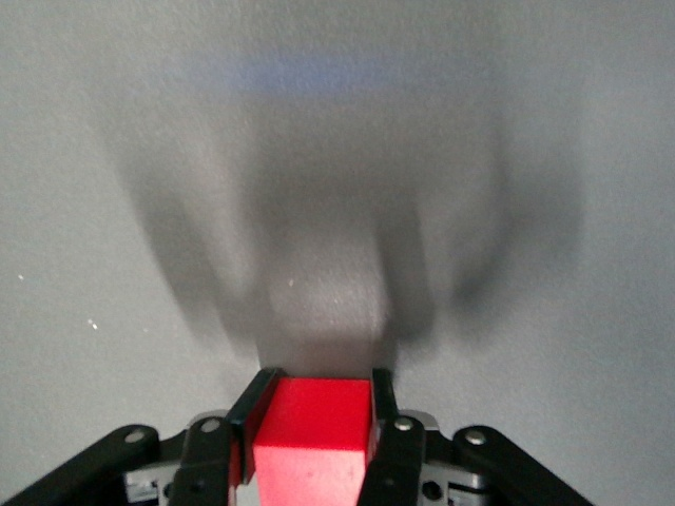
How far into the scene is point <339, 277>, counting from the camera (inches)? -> about 5.4 in
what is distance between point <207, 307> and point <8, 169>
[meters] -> about 0.074 m
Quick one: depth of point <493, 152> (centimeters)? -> about 11.9 cm
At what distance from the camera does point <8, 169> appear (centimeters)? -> about 12.5 cm
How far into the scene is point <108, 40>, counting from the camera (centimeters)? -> about 11.0 cm
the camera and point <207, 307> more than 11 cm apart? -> yes
